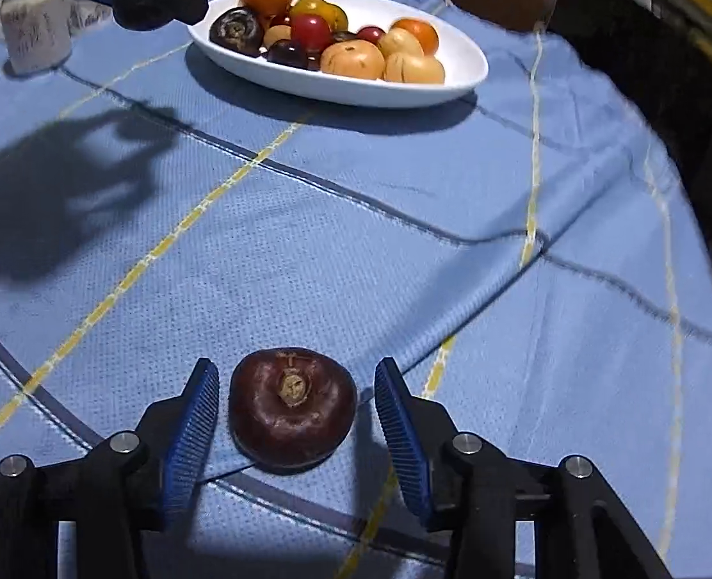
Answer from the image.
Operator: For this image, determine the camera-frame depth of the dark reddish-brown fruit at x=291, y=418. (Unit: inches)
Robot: Looks like 4.3 inches.
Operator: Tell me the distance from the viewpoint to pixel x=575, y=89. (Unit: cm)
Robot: Approximately 39.8 centimetres.
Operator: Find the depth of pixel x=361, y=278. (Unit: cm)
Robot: About 17.5 centimetres.
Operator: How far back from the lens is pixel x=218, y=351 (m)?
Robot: About 0.142 metres from the camera.
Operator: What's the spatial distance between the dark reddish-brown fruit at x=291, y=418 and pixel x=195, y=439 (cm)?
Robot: About 2.9 centimetres apart.
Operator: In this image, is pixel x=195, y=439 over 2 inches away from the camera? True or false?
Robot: true
